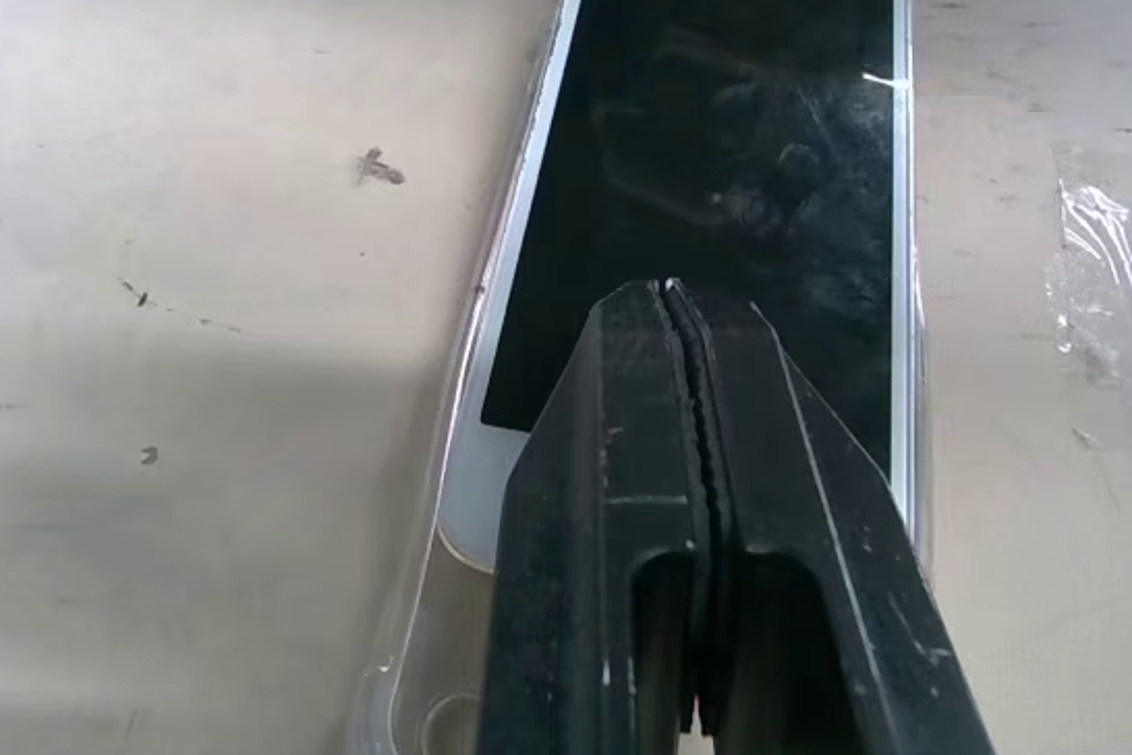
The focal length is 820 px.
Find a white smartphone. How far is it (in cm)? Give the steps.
Pixel: (720, 133)
Endpoints: (502, 221), (911, 221)
Span in pixels = 911 - 502 = 409 px
Real span ≈ 5.7 cm
Distance = focal length × real span / span in pixels = 820 × 5.7 / 409 = 11.4 cm
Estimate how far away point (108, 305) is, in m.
0.110
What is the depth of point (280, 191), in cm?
12.1
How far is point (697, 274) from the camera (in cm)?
10.7
